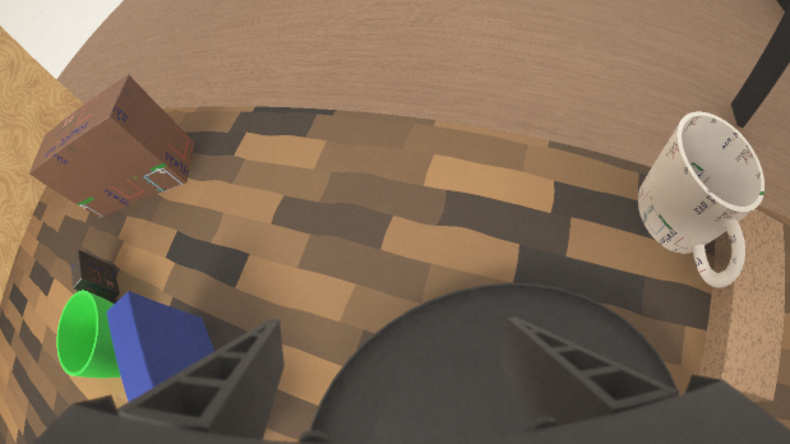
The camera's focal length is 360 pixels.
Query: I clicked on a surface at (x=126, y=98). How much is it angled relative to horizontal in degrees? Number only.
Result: 89
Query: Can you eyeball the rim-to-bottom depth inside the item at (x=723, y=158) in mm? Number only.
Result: 68
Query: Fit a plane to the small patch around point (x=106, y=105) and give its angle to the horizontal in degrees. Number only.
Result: 1
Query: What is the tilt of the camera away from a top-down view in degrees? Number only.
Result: 28
